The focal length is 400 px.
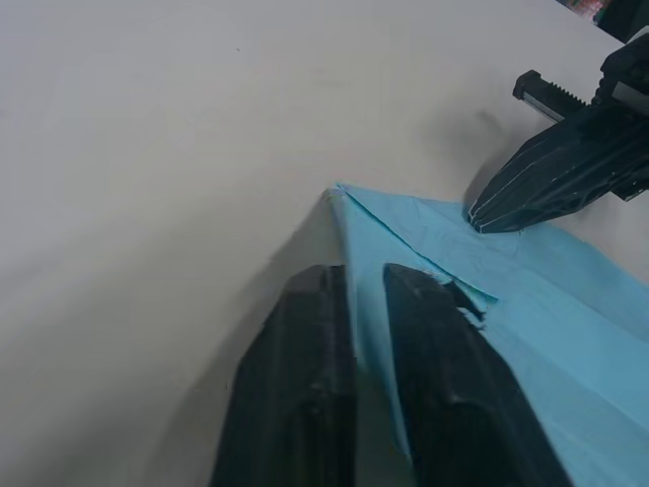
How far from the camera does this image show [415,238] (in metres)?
0.13

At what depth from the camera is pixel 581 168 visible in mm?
143

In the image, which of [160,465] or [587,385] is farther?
[587,385]

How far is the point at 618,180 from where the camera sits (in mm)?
144

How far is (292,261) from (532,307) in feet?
0.29

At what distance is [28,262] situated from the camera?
87mm

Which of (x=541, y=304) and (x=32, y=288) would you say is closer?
(x=32, y=288)

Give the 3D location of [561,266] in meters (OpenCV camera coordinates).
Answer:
(0.094, 0.009, 0.157)

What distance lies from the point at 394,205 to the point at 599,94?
3.75 inches

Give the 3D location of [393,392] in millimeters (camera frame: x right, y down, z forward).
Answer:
(15, 33, 88)

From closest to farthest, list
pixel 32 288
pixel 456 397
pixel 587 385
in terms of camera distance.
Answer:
pixel 456 397 → pixel 32 288 → pixel 587 385

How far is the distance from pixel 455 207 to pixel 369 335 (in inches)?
3.05

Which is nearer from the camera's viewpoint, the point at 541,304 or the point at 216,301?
the point at 216,301

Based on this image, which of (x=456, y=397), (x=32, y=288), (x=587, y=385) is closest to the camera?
(x=456, y=397)

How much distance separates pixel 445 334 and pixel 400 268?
25 millimetres

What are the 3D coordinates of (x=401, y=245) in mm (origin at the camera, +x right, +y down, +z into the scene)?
(25, 1, 130)

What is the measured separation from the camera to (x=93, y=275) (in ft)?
0.29

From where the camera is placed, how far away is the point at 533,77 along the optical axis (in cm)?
18.8

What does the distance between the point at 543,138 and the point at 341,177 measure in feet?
0.27

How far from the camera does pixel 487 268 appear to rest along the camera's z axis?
140 mm

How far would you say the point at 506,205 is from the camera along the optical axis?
0.14 metres

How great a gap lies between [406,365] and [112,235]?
0.07 m

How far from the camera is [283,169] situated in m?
0.13
